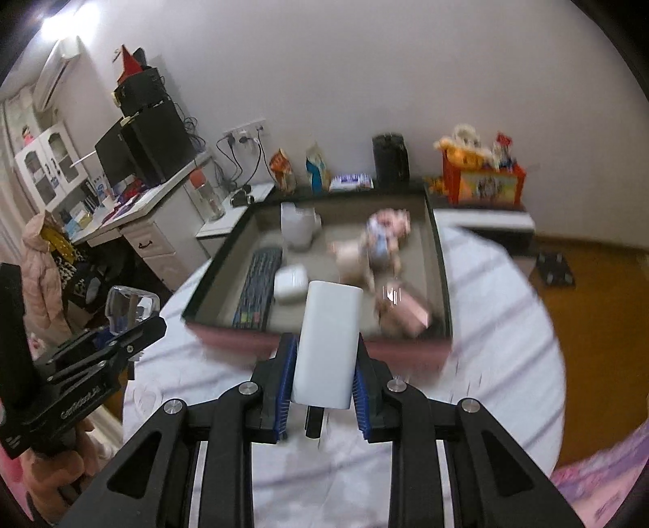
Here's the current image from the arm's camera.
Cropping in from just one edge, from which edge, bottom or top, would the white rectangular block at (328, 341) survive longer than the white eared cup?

top

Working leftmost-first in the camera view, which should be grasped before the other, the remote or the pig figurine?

the remote

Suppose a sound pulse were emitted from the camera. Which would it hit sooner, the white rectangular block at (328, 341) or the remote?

the white rectangular block

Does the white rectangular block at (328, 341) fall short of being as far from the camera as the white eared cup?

yes

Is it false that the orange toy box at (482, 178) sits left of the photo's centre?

yes

